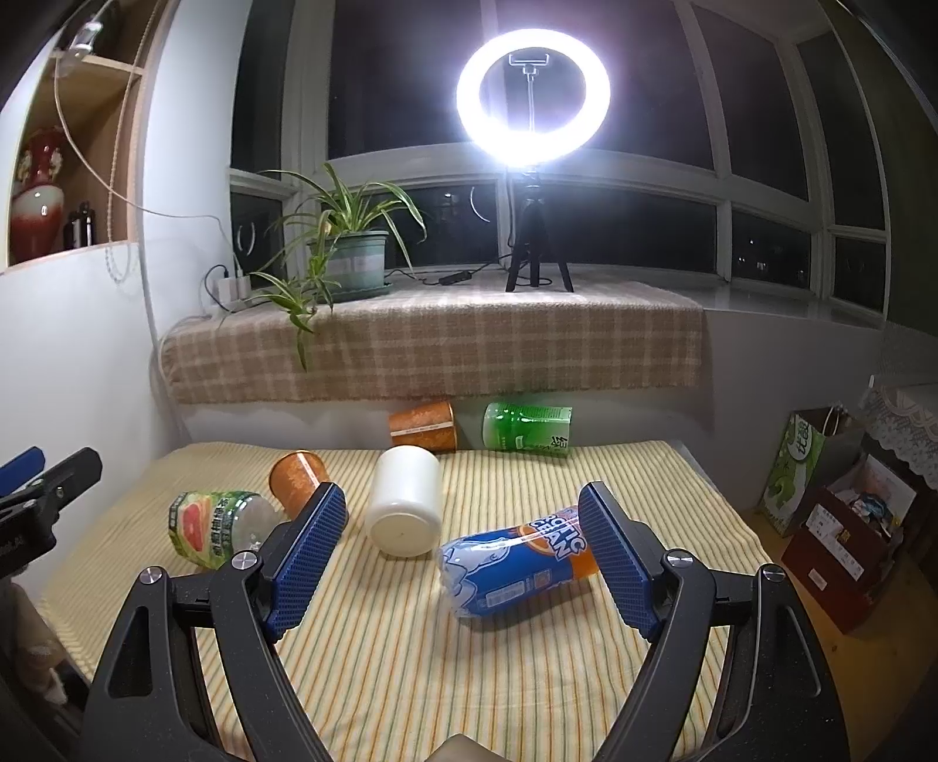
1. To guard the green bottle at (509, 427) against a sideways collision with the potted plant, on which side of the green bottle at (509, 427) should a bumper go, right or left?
left
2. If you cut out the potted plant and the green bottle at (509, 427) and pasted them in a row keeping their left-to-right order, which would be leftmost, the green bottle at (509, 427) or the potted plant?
the potted plant
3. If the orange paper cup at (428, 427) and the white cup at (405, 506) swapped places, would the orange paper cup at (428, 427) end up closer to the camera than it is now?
yes
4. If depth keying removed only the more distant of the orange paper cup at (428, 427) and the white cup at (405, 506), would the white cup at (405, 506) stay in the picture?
yes
